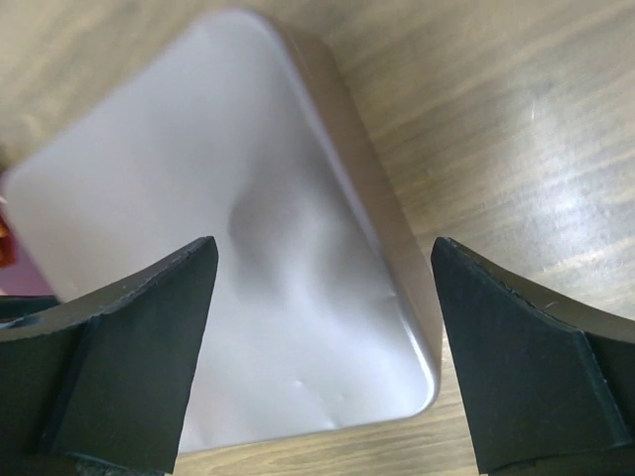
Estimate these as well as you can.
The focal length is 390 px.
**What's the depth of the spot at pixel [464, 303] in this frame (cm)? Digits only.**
11.7

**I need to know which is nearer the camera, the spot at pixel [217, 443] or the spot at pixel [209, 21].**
spot at pixel [209, 21]

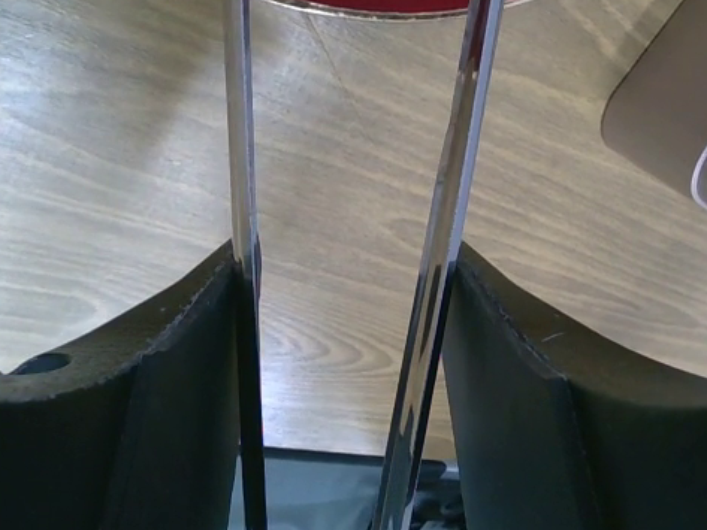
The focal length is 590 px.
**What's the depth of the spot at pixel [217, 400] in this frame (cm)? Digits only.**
9.5

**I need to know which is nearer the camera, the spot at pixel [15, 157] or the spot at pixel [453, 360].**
spot at pixel [453, 360]

